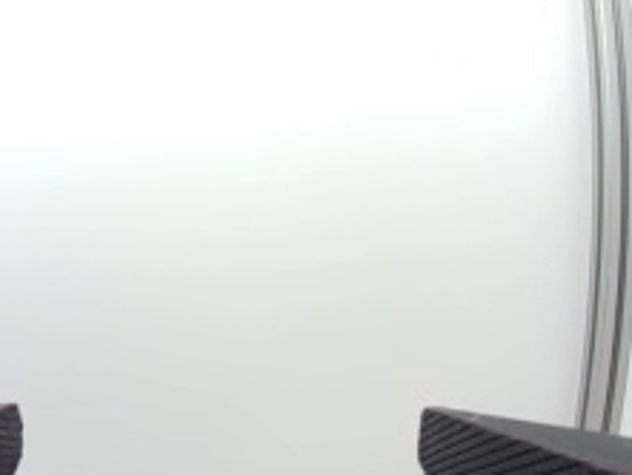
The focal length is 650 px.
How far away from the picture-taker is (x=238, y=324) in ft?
2.047

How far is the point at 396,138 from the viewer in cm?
62.6

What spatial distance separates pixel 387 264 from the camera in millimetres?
634

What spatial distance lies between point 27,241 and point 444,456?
1.926ft

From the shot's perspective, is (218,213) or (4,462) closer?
(4,462)

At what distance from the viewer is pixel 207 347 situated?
623mm

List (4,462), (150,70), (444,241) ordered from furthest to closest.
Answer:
(444,241) → (150,70) → (4,462)

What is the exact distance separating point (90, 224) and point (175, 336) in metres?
0.138

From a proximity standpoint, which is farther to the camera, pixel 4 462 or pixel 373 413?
pixel 373 413

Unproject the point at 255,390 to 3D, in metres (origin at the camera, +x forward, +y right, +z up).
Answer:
(0.630, -0.058, -0.151)

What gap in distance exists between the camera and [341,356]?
0.636 m

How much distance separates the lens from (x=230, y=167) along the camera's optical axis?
2.007ft

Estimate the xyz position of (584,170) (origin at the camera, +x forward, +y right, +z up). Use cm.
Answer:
(64.8, 28.7, 7.1)

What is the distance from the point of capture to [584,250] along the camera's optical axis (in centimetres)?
65.3

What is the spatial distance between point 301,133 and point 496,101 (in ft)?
0.660

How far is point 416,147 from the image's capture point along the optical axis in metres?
0.628

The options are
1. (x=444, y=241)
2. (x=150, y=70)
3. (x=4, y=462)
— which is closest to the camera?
(x=4, y=462)

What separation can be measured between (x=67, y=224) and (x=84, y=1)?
224 mm

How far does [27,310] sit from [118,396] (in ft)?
0.417

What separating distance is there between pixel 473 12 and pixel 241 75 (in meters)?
0.245

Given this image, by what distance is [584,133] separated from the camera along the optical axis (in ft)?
2.117

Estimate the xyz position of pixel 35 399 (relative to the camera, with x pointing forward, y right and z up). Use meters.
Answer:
(0.609, -0.285, -0.167)
